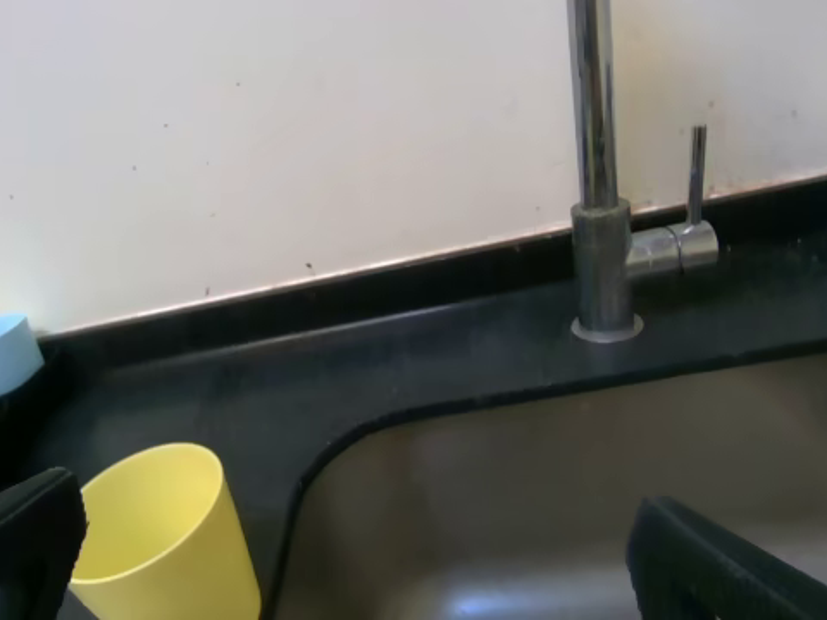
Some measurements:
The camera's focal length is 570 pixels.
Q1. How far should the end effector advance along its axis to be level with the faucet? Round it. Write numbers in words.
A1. Twenty-seven centimetres

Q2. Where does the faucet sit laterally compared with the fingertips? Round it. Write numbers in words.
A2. Right seventeen centimetres

